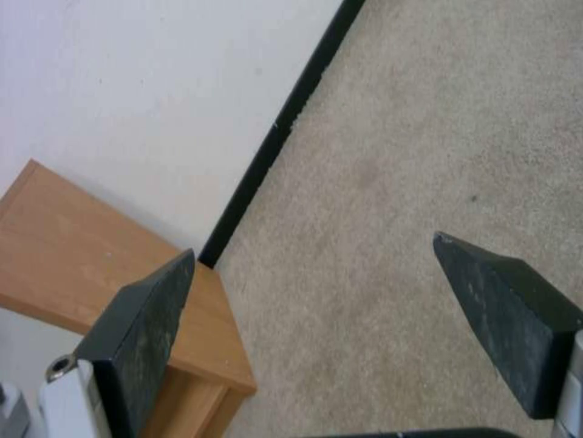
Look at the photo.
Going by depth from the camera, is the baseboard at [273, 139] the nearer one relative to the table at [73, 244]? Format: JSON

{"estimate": false}

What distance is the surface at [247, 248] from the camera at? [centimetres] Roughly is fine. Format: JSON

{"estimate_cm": 78}

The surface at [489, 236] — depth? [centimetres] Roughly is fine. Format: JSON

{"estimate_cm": 41}

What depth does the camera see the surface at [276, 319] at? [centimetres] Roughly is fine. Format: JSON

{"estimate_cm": 61}

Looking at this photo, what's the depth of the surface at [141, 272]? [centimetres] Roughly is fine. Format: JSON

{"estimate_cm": 57}

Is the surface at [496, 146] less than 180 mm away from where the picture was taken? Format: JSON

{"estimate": false}

